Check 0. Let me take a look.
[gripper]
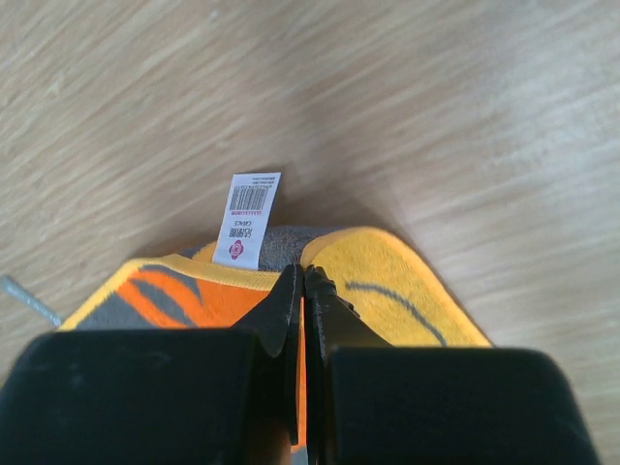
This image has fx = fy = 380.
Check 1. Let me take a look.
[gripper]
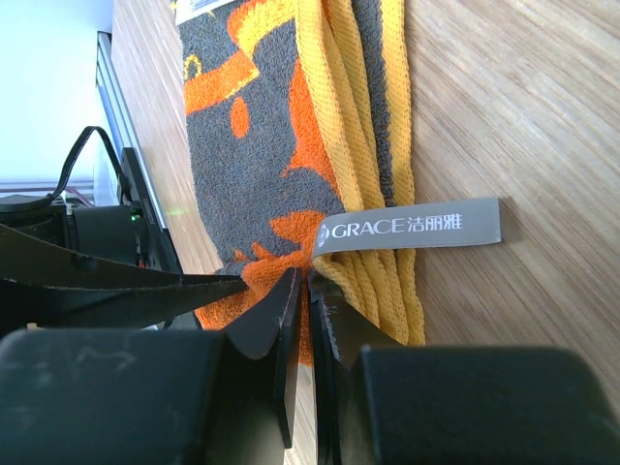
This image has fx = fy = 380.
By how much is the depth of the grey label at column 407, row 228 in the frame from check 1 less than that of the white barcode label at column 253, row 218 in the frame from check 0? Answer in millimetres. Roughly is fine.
75 mm

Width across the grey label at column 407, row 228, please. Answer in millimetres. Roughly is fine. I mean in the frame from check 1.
12 mm

